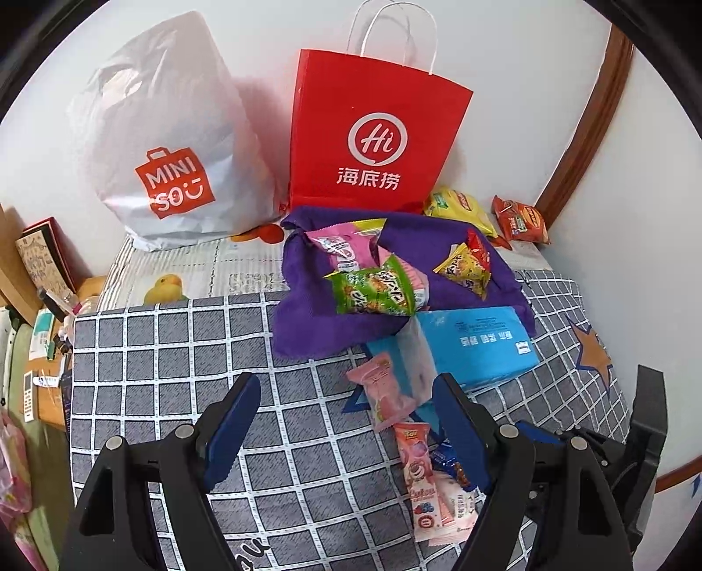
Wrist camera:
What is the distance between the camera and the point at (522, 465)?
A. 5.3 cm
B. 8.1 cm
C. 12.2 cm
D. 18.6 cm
A
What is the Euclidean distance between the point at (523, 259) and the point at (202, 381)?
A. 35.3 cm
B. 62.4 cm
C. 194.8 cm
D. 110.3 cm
B
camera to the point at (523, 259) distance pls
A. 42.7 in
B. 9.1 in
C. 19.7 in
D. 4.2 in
C
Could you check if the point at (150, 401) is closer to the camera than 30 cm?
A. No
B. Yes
B
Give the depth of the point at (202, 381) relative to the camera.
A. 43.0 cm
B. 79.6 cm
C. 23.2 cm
C
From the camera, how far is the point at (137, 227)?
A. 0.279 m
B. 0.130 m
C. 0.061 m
A
